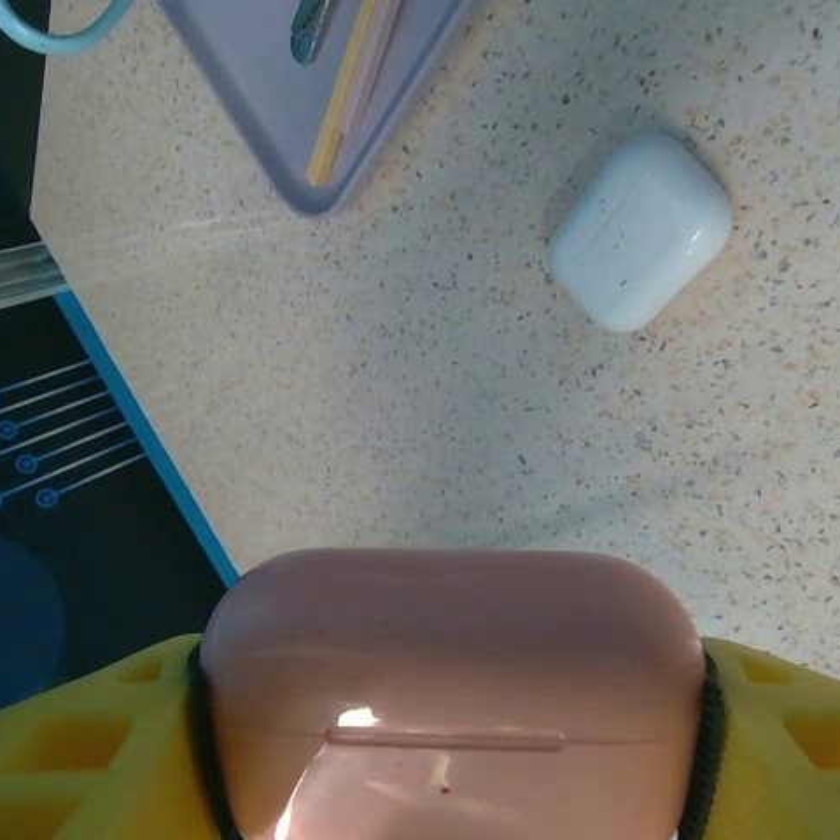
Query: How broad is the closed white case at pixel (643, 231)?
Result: About 58 mm.
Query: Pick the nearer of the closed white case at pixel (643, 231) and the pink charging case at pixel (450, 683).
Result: Looks like the pink charging case.
